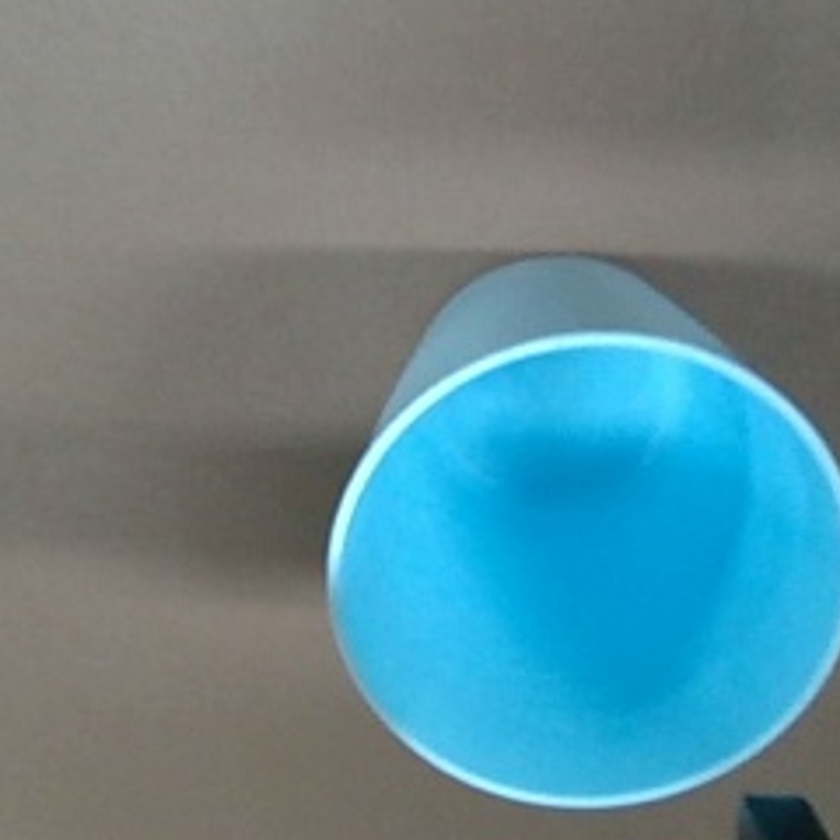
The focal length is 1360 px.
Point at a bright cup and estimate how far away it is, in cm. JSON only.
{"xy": [596, 533], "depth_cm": 27.1}
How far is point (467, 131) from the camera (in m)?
0.257
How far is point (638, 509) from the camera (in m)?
0.270
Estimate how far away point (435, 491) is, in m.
0.272
